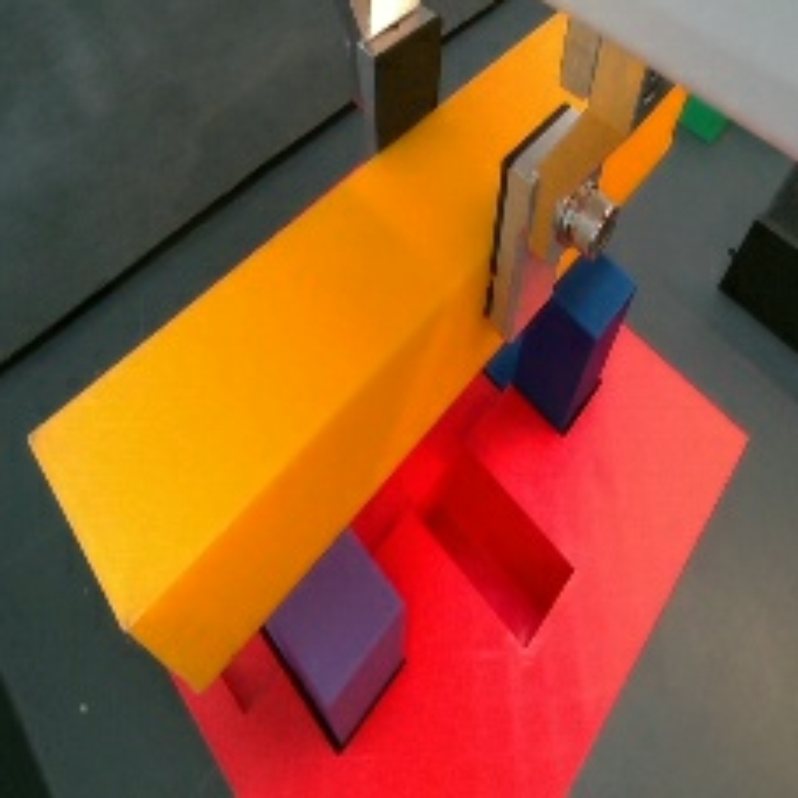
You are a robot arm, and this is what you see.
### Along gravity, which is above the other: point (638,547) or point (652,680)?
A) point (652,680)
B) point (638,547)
B) point (638,547)

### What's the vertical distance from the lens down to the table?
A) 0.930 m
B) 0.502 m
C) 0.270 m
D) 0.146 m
C) 0.270 m

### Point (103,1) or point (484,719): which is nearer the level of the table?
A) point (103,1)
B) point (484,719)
B) point (484,719)

